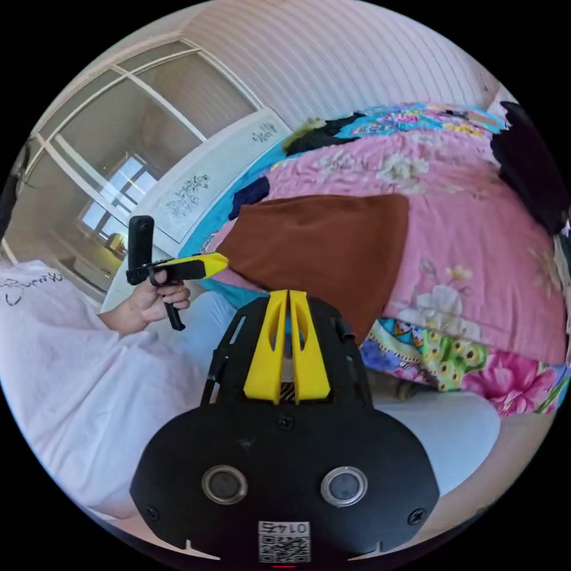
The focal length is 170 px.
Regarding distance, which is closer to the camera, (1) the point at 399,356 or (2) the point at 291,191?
(1) the point at 399,356

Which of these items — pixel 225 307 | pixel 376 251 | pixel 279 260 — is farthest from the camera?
pixel 225 307

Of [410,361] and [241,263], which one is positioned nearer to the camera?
[410,361]

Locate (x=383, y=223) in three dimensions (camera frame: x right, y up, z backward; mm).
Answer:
(170, 120, -251)

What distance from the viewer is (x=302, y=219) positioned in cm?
36.9

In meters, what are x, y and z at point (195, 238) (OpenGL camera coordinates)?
(-0.602, 0.351, -0.972)

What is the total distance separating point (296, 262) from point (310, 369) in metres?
0.278

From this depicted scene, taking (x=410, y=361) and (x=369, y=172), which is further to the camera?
(x=369, y=172)

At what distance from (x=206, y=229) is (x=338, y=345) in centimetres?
110.6

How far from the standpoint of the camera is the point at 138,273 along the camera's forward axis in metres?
0.194

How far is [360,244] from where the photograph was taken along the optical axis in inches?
10.50

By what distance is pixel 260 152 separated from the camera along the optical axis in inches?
48.36

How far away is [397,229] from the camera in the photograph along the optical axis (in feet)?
0.760

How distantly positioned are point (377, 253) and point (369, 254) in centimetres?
1.4

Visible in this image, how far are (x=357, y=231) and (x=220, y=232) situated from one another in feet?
2.078

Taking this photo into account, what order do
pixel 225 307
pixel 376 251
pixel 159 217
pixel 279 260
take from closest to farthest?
pixel 376 251 < pixel 279 260 < pixel 225 307 < pixel 159 217

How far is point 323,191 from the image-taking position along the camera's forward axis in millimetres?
434

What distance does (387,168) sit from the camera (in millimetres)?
339

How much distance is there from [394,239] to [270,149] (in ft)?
5.468

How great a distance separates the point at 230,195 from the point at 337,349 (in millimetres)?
1350

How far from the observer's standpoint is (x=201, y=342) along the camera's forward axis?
0.386 metres

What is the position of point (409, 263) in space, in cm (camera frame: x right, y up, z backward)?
(18.1, 4.3, -20.6)

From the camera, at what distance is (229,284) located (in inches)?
19.12
